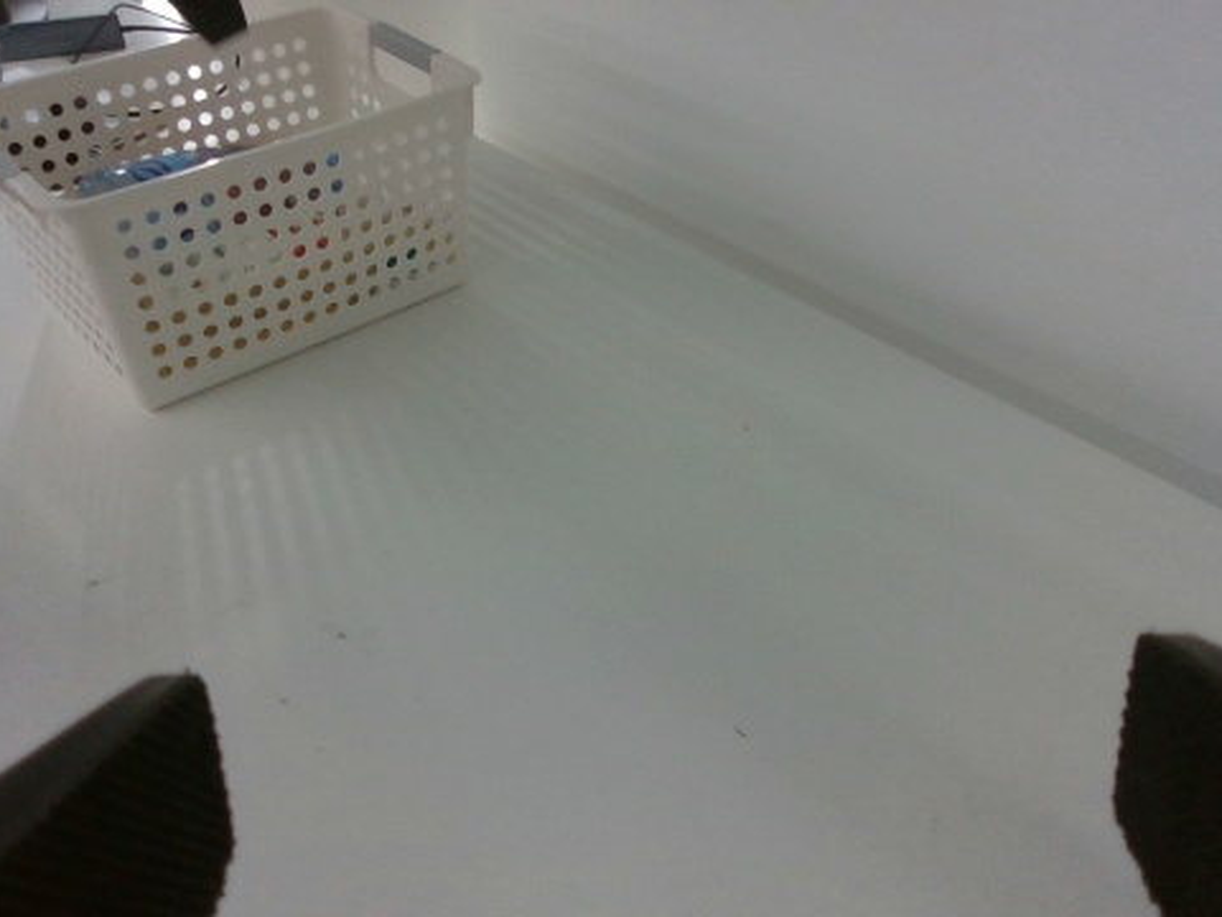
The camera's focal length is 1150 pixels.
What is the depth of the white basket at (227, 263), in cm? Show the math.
Actual size: about 26.0 cm
Edge pixels: (28, 258), (463, 149)
Apparent size = sqrt((463 - 28)^2 + (258 - 149)^2) = 448 px
Depth = focal length * actual size / apparent size = 1150 * 26.0 / 448 = 66.7 cm
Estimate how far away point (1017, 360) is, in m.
0.750
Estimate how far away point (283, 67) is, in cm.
81.1
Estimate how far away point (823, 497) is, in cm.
64.0
